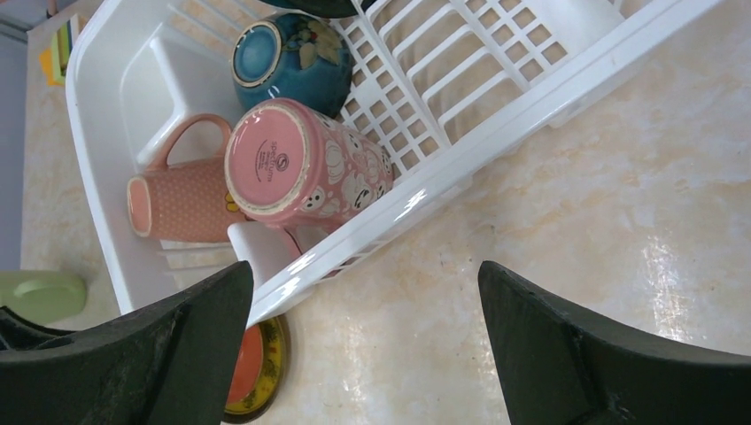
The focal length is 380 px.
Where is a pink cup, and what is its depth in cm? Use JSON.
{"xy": [305, 168], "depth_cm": 24.3}
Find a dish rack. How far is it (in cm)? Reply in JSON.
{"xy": [481, 70], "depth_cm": 32.2}
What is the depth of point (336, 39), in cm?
36.1
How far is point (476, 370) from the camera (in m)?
0.312
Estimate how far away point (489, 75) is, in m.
0.319
